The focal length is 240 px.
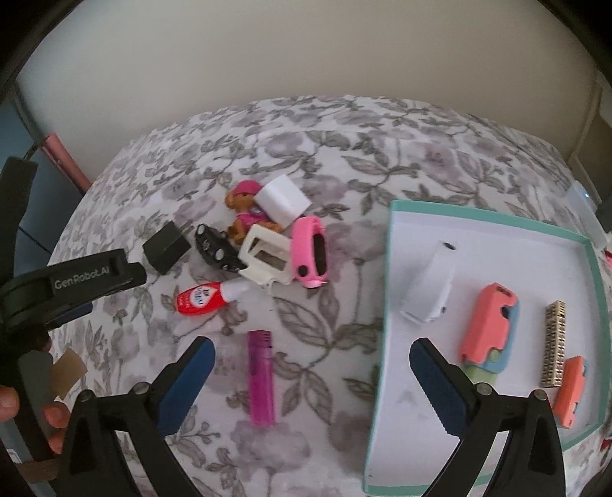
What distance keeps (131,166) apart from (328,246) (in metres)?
0.571

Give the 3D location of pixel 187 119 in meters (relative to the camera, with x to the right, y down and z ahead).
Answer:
(-0.325, -0.398, 0.471)

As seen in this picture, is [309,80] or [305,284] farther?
[309,80]

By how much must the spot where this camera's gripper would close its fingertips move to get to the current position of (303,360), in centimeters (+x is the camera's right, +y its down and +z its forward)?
(-0.6, 3.5, 4.6)

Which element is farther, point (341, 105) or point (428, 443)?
point (341, 105)

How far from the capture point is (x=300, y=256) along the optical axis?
165 millimetres

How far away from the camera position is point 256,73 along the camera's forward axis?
377mm

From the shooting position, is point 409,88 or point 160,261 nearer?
point 160,261

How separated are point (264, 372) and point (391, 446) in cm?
11.4

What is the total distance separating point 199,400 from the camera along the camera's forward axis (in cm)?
17.0

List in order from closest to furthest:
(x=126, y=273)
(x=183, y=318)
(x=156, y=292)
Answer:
1. (x=126, y=273)
2. (x=183, y=318)
3. (x=156, y=292)

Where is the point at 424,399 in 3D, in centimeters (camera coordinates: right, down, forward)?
(8.5, 9.7, 14.1)

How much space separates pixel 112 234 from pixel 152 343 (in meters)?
0.253

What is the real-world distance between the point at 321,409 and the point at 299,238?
12.9 cm

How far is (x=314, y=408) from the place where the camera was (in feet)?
0.512

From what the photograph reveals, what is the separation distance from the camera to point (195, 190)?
29.8cm

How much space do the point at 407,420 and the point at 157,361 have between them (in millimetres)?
236

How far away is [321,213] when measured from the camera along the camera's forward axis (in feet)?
0.774

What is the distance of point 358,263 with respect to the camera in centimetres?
20.3

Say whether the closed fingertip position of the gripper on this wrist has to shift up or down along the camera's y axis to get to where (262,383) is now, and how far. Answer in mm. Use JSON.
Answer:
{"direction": "down", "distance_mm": 50}

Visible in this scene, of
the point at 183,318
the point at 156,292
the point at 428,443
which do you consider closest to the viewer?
the point at 428,443

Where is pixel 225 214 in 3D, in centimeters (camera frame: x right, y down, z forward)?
(-10.0, -6.5, 26.1)

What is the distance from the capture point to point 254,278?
0.606 ft

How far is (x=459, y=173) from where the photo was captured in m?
0.231

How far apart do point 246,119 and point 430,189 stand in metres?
0.360

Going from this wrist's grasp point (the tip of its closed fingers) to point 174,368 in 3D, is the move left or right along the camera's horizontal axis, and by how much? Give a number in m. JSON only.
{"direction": "left", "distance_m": 0.053}

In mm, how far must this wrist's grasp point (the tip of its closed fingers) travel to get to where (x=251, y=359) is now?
72
